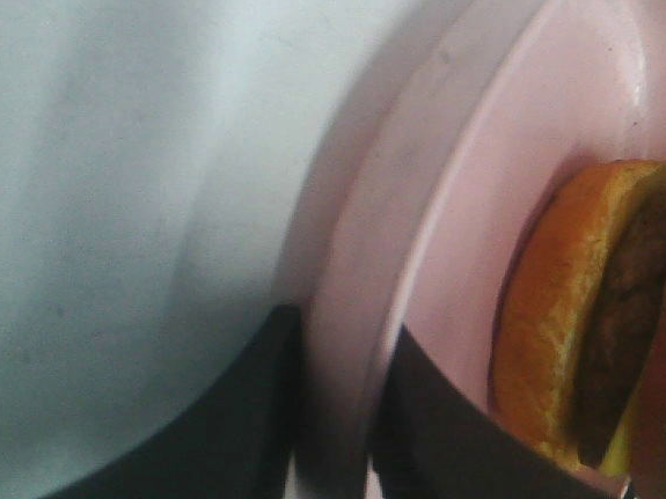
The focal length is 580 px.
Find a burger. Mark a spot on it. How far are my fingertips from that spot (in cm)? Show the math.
Where the fingertips would meet: pixel (337, 350), depth ≈ 12.0 cm
Burger: pixel (599, 362), depth ≈ 15.3 cm
Forward = object depth - fingertip depth = 15.3 - 12.0 = 3.3 cm
Right of the fingertips ≈ 6.8 cm
Down from the fingertips ≈ 1.1 cm
Total distance = √(forward² + right² + down²) = √(3.3² + 6.8² + 1.1²) = 7.6 cm
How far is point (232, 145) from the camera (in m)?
0.100
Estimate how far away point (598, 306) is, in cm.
15.7
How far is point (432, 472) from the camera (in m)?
0.064
